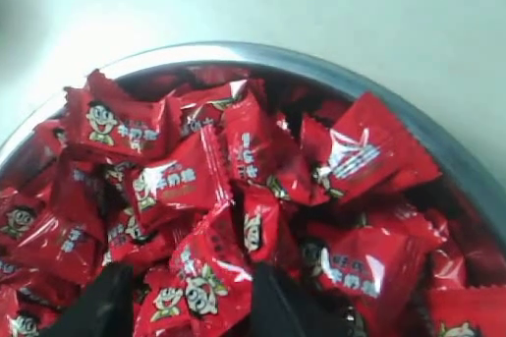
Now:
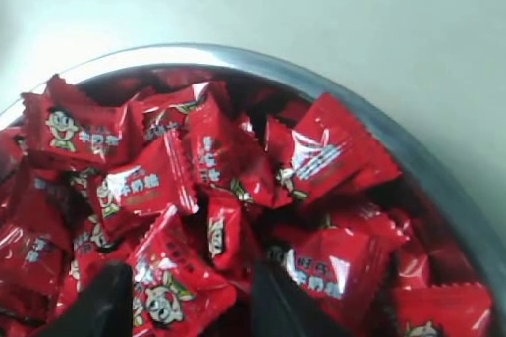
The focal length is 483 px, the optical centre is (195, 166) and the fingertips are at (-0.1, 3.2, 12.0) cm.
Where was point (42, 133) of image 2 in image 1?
[82, 126]
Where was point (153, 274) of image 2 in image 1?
[194, 265]
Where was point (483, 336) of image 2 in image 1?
out of view
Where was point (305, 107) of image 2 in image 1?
[344, 107]
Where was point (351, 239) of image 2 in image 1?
[387, 239]
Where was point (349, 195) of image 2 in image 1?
[387, 195]
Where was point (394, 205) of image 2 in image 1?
[431, 206]
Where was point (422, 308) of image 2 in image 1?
[458, 310]
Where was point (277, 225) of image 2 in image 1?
[313, 223]
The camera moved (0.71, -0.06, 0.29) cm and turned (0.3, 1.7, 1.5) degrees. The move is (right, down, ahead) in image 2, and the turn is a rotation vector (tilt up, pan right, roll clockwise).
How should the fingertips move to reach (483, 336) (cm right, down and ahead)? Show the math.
In image 1: out of view, so can't triangulate
Estimated depth ≈ 11.8 cm
Right of the camera = (x - centre x) × depth / focal length = (483 - 195) × 11.8 / 483 = 7.0 cm
Down from the camera = (y - centre y) × depth / focal length = (336 - 166) × 11.8 / 483 = 4.2 cm
Offset = (right, down, depth) - fingertips = (7.0, 4.2, 11.8) - (-0.1, 3.2, 12.0) = (7.1, 1.0, -0.2) cm
Would closing now pinch that exact spot? no
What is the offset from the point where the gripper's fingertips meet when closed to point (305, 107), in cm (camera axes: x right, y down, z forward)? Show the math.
In image 1: (344, 107)
Lens distortion: small
Corrected for the turn = (344, 107) rotated by (-0.3, -1.7, -1.5) degrees = (327, 106)
Shift in x = 327 - 305 = 22 px
Pixels from centre = 327 - 195 = 132 px
Depth = (focal length × move right - pixels from centre × move ahead) / shift = (483 × 0.71 - 132 × 0.29) / 22 = (342.93 - 38.28) / 22 = 304.65 / 22 = 13.8 cm
Right of the camera = (x - centre x) × depth / focal length = (305 - 195) × 13.8 / 483 = 3.1 cm
Down from the camera = (y - centre y) × depth / focal length = (107 - 166) × 13.8 / 483 = -1.7 cm
Offset = (right, down, depth) - fingertips = (3.1, -1.7, 13.8) - (-0.1, 3.2, 12.0) = (3.2, -4.9, 1.8) cm
Would closing now pinch that exact spot? no
